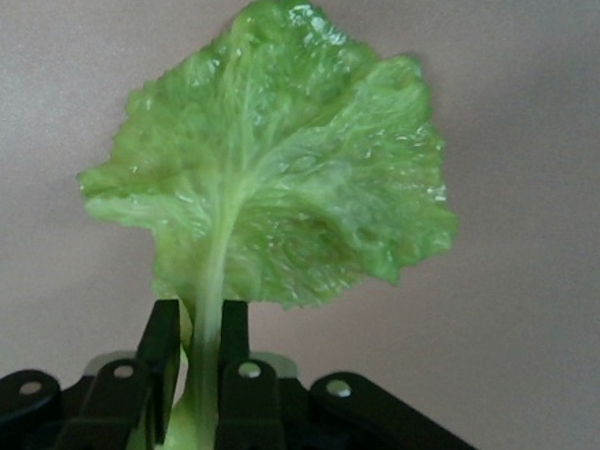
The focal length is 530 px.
How much do the fingers need to go left or right to get in line with the lettuce @ (277, 160)? [cm] Positive means left.
Answer:
-2.4
How far up or down in the gripper frame must the TCP shift to be aligned with the lettuce @ (277, 160)? [cm] Count down as positive.
Answer:
-6.0
